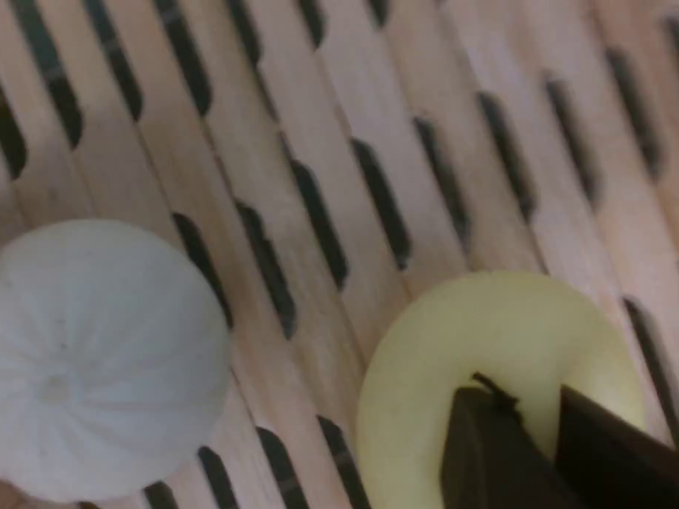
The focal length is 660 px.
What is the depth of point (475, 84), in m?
0.143
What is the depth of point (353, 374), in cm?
14.5
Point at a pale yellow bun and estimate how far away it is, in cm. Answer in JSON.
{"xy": [426, 361], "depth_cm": 11.2}
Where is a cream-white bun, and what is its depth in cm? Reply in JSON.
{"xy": [83, 361], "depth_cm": 11.0}
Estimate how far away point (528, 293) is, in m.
0.111
